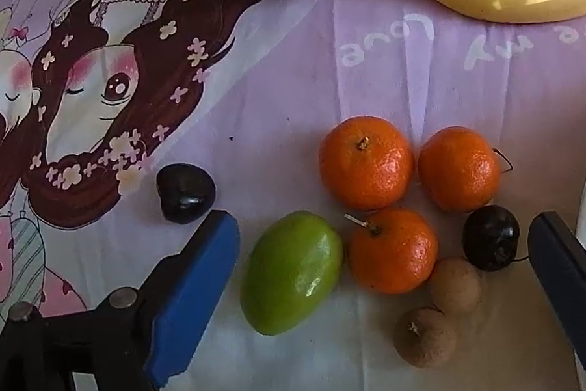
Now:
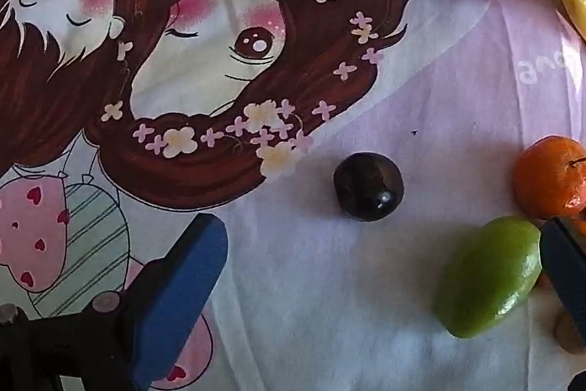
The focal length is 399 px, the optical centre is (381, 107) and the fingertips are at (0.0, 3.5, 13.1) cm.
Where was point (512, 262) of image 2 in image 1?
[297, 259]
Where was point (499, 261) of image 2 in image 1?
[283, 258]
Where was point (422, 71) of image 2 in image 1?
[241, 78]
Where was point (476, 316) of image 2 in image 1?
[271, 314]
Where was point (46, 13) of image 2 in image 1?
out of view
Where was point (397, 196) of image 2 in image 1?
[208, 200]
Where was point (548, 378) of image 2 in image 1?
[390, 388]
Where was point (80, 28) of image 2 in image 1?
[14, 102]
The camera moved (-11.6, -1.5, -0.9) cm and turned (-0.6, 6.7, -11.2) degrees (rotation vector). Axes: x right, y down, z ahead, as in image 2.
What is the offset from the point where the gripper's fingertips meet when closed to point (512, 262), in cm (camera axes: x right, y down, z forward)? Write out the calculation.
Same point in image 1: (297, 259)
Lens distortion: too large to triangulate
Estimated depth ≈ 14.4 cm
Right of the camera ≈ 5.2 cm
Down from the camera ≈ 6.1 cm
Offset = (right, down, depth) - fingertips = (5.2, 6.1, 14.4) - (0.0, 3.5, 13.1) = (5.2, 2.6, 1.3) cm
Would closing now pinch that exact spot? no
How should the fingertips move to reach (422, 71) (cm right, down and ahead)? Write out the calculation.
Same point in image 1: (241, 78)
Lens distortion: small
Without the rotation = (241, 78) rotated by (0.6, -6.7, 11.2) degrees = (196, 40)
Disparity in x = 196 - 422 = -226 px
Pixels from centre = 196 - 381 = -185 px
Depth = (focal length · move right - pixels from centre · move ahead) / disparity = (399 · (-11.6) - (-185) · (-0.9)) / (-226) = (-4628.4 - 166.5) / (-226) = -4794.9 / (-226) = 21.2 cm
Right of the camera = (x - centre x) · depth / focal length = (422 - 381) · 21.2 / 399 = 2.2 cm
Down from the camera = (y - centre y) · depth / focal length = (71 - 107) · 21.2 / 399 = -1.9 cm
Offset = (right, down, depth) - fingertips = (2.2, -1.9, 21.2) - (0.0, 3.5, 13.1) = (2.2, -5.4, 8.1) cm
Would closing now pinch that exact spot? no
